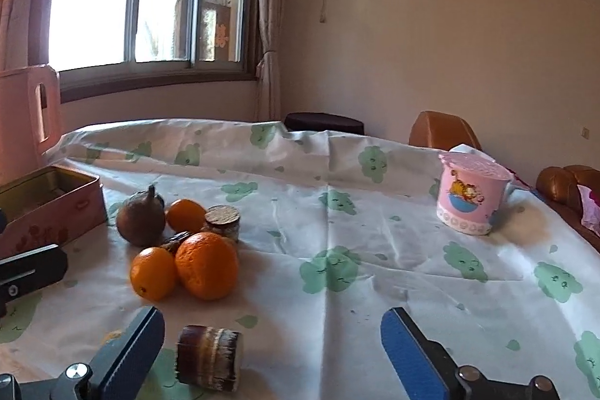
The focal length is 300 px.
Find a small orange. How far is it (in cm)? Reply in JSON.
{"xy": [207, 262], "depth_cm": 18.5}
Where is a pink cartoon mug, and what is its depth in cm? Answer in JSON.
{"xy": [472, 184], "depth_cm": 28.4}
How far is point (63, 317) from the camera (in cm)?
16.8
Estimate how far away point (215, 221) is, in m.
0.252
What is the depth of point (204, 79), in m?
1.756
